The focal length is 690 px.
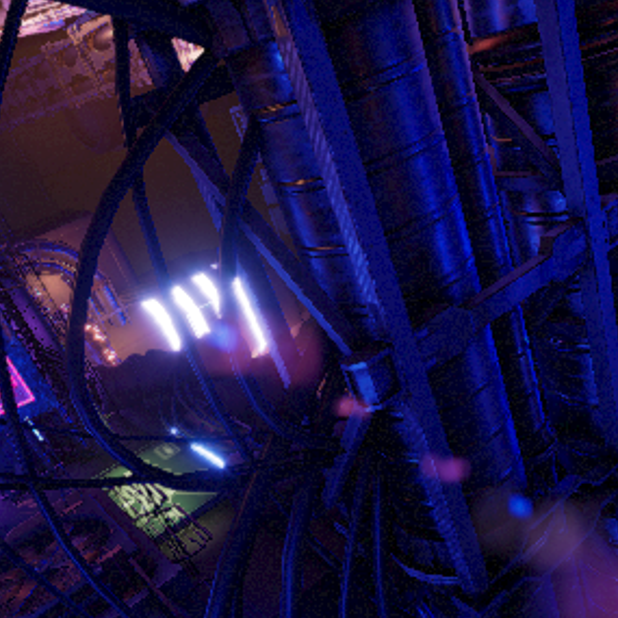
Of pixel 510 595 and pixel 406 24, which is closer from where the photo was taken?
pixel 406 24

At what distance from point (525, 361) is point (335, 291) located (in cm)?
266

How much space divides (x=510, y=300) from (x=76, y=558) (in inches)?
144

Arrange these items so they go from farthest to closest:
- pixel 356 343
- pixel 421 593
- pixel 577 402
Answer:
pixel 421 593
pixel 577 402
pixel 356 343

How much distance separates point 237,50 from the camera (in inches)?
193

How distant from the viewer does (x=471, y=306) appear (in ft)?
16.8

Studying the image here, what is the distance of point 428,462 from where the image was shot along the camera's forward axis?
5.15m

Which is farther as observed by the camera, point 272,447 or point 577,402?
point 577,402

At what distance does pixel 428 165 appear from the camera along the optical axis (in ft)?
16.7

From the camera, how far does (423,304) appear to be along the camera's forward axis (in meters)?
5.29

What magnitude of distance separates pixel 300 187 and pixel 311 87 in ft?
3.29

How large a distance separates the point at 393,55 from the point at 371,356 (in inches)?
76.8

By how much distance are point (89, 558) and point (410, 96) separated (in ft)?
51.3

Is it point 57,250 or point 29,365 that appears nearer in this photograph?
point 29,365

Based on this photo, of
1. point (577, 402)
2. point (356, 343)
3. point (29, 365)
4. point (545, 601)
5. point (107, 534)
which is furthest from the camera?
point (29, 365)

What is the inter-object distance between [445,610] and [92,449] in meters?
33.7

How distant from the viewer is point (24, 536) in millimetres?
19138

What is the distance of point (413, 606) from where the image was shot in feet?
82.9

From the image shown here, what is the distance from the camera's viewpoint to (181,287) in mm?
65867

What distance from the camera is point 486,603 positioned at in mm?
5557

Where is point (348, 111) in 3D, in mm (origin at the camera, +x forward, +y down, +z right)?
(4819, -1232, 287)

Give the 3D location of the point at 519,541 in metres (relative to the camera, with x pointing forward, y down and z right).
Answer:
(5.89, 2.12, 1.92)

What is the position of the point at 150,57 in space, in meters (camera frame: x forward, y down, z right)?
(5.76, -1.79, -1.12)
